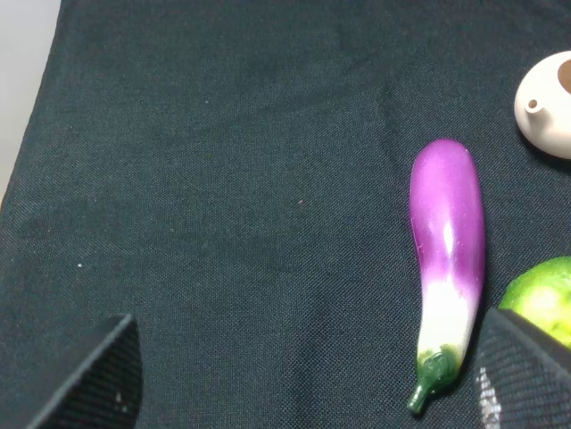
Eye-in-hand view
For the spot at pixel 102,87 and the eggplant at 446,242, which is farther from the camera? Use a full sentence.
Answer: Of the two, the spot at pixel 102,87 and the eggplant at 446,242, the farther is the spot at pixel 102,87.
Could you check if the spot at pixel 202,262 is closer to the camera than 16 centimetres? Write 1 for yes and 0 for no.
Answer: 0
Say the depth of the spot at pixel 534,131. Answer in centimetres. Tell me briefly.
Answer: The depth of the spot at pixel 534,131 is 41.7 centimetres.
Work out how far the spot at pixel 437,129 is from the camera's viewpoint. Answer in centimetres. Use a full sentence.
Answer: The camera sees the spot at pixel 437,129 at a depth of 45.5 centimetres.
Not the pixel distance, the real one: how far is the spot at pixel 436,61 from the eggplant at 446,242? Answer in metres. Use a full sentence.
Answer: In the real scene, the spot at pixel 436,61 and the eggplant at 446,242 are separated by 0.211 metres, point to point.
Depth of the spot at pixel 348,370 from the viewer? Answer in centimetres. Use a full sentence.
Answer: Along the camera's viewing axis, the spot at pixel 348,370 is 35.3 centimetres out.
